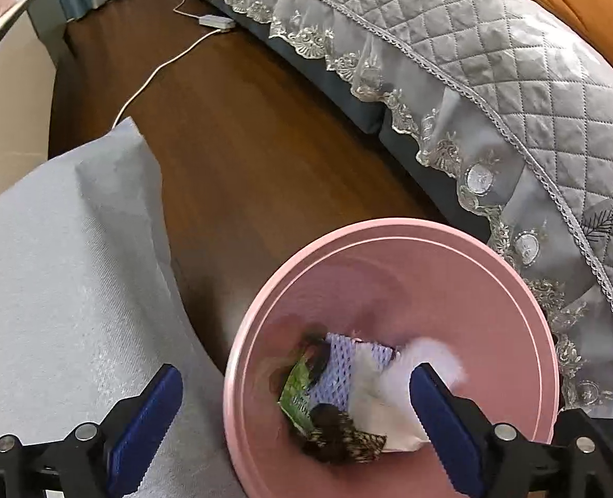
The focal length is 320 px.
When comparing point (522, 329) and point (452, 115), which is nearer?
point (522, 329)

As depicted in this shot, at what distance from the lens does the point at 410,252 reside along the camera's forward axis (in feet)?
0.817

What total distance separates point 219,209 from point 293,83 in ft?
1.351

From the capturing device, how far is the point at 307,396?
344 mm

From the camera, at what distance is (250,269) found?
0.506 m

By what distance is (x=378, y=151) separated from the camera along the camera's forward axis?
25.08 inches

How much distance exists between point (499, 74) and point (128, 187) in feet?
1.269

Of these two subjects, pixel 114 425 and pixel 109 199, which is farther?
pixel 109 199

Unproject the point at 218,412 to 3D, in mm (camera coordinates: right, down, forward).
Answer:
(-56, 103, 179)

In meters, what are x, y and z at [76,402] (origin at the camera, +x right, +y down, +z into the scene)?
(-0.128, 0.082, 0.127)

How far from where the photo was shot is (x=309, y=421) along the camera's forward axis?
0.323 metres

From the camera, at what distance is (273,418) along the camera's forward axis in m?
0.279

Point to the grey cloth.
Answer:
(12, 306)

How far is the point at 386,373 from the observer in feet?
1.097

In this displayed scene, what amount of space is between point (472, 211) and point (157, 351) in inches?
15.87

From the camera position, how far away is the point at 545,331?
0.639ft

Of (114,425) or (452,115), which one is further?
(452,115)

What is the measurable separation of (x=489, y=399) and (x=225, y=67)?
36.03 inches
